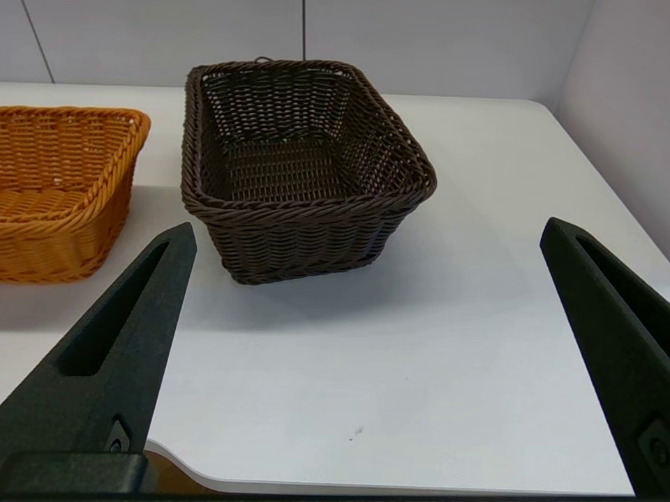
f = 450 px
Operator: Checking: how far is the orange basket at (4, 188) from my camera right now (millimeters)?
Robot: 470
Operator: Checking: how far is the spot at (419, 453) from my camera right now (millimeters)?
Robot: 275
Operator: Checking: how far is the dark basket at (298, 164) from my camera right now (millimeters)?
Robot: 538
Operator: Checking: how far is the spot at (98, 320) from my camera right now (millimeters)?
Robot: 86
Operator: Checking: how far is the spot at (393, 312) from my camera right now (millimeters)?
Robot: 369
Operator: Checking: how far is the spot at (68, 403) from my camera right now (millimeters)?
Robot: 68
